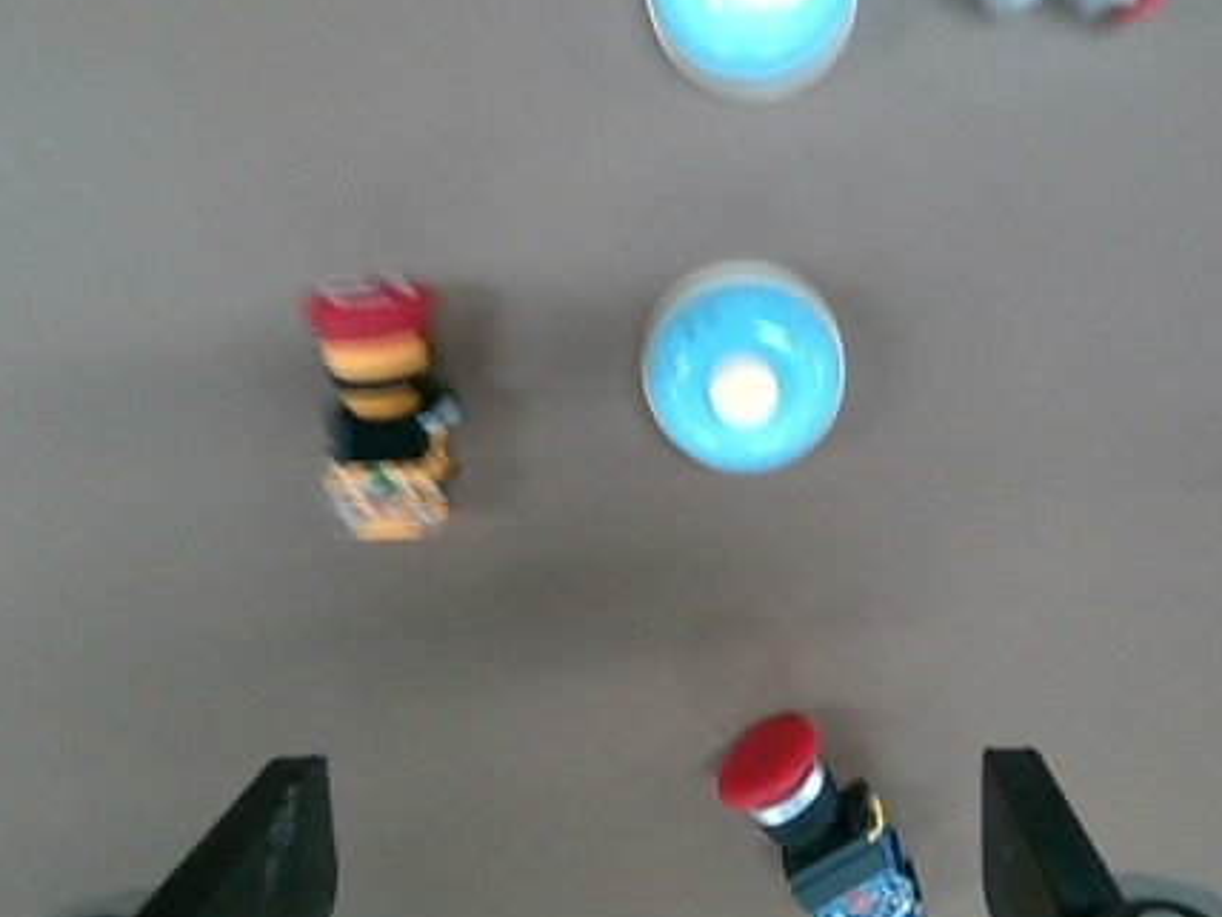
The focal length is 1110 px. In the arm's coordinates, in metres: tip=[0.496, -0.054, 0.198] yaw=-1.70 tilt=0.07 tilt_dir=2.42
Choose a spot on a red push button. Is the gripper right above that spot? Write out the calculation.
Red push button: at (815, 827)
Spot straight below the gripper: (711, 465)
Error right in the image ≈ 0.031 m
Error up in the image ≈ -0.123 m
Image right, in the arm's axes = (cos(yaw), sin(yaw)) = (cos(-1.70), sin(-1.70)) = (-0.129, -0.992)
Image up, in the arm's axes = (-sin(yaw), cos(yaw)) = (0.992, -0.129)
Move = error right * image right + error up * image up = 0.031 * (-0.129, -0.992) + (-0.123) * (0.992, -0.129) = (-0.126, -0.015) m
New position = tip + move = (0.496, -0.054) + (-0.126, -0.015) = (0.370, -0.069) m
Length of the move = sqrt((-0.126)^2 + (-0.015)^2) = 0.127 m
Lined up (within 0.02 m)? 0.127 >= 0.02, so no
